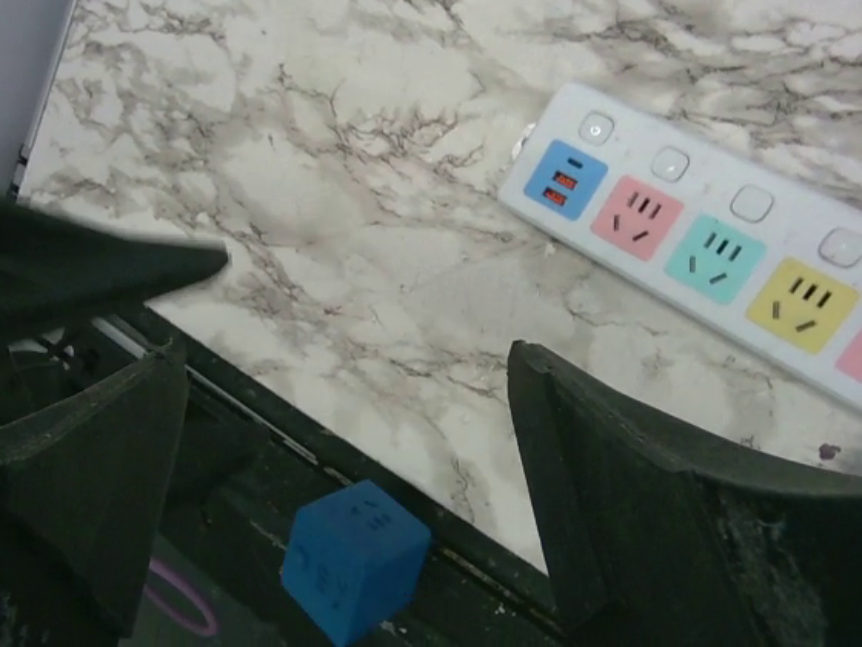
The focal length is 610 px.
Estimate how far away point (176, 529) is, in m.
0.482
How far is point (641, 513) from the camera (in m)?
0.079
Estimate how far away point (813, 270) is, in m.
0.276
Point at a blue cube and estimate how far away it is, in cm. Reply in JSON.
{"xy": [357, 547], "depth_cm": 32.4}
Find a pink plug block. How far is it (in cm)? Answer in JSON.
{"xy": [638, 214], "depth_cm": 31.0}
